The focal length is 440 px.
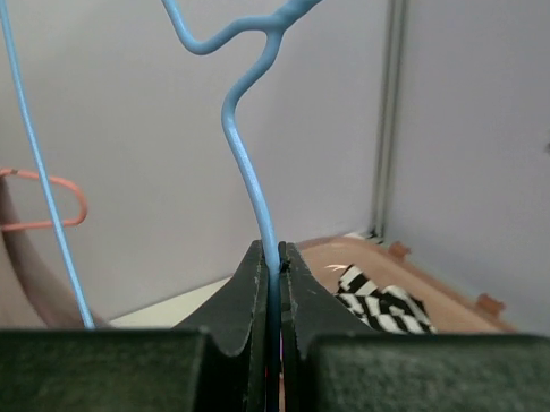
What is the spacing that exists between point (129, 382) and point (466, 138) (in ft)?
2.842

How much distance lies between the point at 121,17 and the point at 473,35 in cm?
56.8

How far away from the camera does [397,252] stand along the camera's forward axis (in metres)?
0.760

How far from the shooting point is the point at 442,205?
894mm

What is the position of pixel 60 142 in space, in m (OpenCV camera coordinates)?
(-0.309, -0.092, 0.639)

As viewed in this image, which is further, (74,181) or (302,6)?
(74,181)

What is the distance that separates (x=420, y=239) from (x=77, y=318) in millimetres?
770

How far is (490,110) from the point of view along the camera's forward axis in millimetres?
750

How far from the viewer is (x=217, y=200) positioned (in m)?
0.822

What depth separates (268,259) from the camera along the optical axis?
12.6cm

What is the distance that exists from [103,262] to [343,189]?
517 millimetres

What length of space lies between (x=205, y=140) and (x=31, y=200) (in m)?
0.283

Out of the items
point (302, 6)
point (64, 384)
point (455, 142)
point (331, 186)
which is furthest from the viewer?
point (331, 186)

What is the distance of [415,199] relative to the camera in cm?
95.5

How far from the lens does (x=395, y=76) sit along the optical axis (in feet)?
2.969

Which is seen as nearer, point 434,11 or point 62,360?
point 62,360

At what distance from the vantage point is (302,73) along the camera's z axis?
0.807 m

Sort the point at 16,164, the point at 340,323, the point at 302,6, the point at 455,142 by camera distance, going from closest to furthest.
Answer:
the point at 340,323, the point at 302,6, the point at 16,164, the point at 455,142

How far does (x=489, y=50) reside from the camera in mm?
722

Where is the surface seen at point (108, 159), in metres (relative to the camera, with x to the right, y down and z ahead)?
(-0.257, -0.073, 0.684)

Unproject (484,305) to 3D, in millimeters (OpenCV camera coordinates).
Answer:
(301, 142, 625)

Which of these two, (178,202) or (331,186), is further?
(331,186)

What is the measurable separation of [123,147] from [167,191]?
0.361 ft
